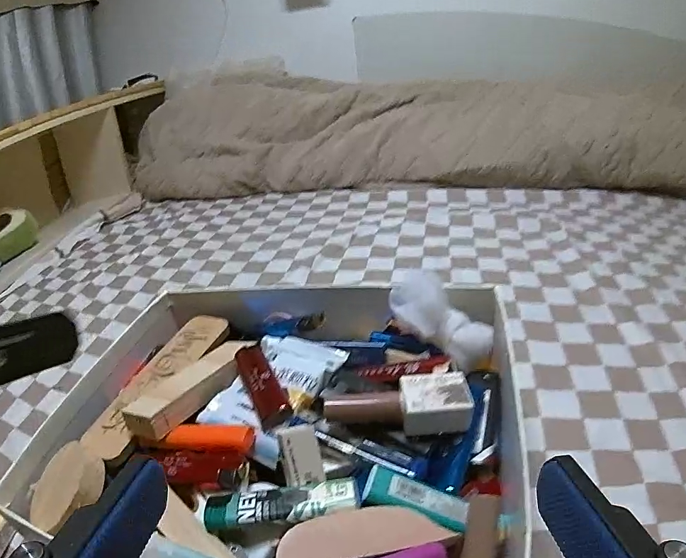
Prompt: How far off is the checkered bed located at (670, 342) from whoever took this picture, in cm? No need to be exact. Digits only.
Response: 38

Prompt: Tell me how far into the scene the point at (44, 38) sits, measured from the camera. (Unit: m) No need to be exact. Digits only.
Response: 0.94

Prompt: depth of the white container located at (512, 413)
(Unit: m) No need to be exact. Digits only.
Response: 0.22

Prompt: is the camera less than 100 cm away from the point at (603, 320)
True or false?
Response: true

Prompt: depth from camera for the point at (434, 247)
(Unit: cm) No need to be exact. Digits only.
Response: 65

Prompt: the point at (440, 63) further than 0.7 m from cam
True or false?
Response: true

